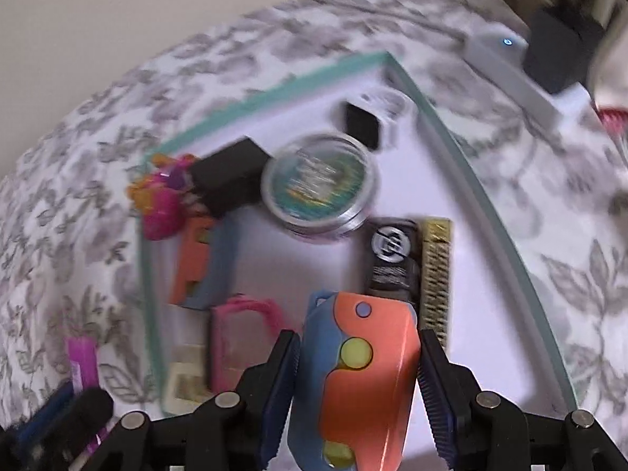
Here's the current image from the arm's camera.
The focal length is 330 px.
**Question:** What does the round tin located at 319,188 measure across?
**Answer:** Looks like 0.070 m.

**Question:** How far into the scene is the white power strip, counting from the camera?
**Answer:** It's about 0.220 m away.

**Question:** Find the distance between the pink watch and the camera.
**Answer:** I'd estimate 0.150 m.

